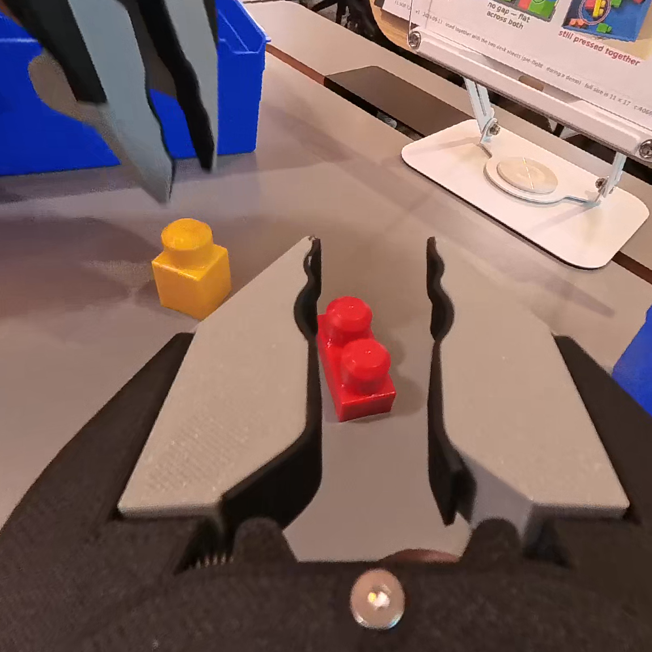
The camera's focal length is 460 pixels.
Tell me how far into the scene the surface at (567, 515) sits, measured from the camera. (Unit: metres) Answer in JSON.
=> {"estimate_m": 0.061}
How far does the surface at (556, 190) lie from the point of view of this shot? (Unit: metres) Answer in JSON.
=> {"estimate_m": 0.420}
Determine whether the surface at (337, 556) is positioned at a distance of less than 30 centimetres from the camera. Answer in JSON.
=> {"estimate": true}
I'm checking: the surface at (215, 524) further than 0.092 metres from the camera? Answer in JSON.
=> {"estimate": false}
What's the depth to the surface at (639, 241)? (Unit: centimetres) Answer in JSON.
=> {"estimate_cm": 39.2}
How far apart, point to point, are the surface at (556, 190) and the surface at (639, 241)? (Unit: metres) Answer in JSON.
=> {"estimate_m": 0.091}
